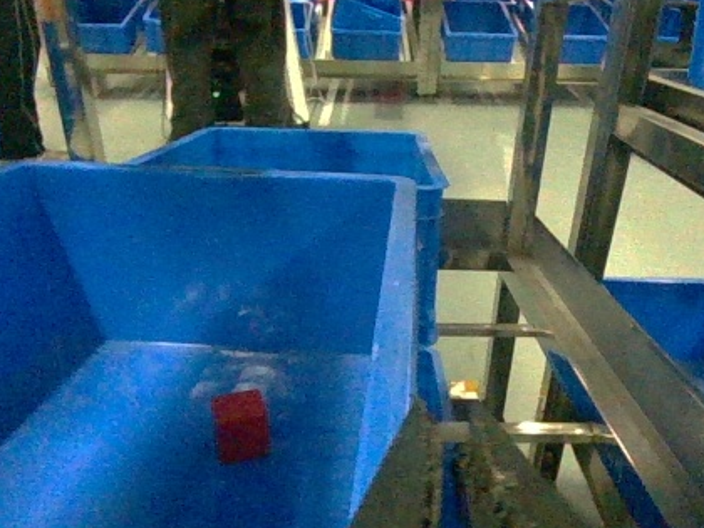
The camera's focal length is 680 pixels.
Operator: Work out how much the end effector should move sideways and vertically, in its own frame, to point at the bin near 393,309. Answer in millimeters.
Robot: To line the gripper up with the bin near 393,309 in its own frame, it should move 10 millimeters to the left and 99 millimeters down.
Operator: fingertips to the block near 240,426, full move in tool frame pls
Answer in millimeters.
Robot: Move 117 millimeters to the left, 259 millimeters down and 276 millimeters forward.
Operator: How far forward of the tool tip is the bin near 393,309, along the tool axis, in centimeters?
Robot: It's 18.4 centimeters.
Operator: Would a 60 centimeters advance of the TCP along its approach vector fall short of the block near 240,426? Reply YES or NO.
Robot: NO
